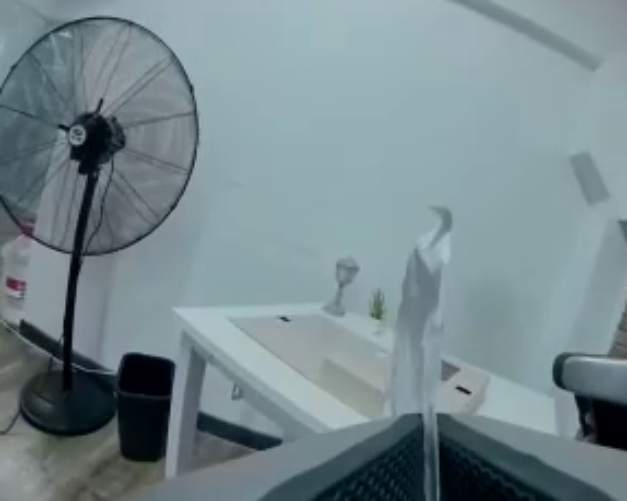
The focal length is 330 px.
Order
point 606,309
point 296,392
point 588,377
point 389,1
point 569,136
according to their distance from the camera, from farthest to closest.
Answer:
point 389,1 > point 569,136 > point 606,309 > point 296,392 > point 588,377

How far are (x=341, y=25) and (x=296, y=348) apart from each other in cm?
120.1

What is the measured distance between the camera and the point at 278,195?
124.7 cm

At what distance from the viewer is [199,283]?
1313 millimetres

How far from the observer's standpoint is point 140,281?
4.453 ft

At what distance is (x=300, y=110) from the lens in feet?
3.999

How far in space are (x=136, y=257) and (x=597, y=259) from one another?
179.8cm

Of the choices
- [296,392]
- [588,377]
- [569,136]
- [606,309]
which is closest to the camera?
[588,377]

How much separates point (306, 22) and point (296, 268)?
0.965 meters

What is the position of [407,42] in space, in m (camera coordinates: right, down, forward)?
(0.324, -0.823, 1.138)

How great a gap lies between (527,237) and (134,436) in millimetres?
1614

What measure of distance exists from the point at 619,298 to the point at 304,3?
172.7cm

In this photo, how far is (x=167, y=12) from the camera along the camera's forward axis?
1.305m

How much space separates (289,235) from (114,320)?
854 millimetres

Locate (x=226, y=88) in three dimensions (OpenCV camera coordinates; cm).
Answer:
(-36.4, -62.3, 126.4)

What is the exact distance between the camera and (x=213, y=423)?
133.3 cm

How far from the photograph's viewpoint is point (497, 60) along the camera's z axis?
3.533 feet

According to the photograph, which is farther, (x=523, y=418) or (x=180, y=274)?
(x=180, y=274)

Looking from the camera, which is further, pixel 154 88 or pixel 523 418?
pixel 154 88

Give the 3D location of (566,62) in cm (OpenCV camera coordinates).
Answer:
(102.2, -83.8, 101.6)

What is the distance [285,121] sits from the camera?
1.230m

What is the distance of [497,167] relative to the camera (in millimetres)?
1102

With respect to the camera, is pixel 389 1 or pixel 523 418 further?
pixel 389 1
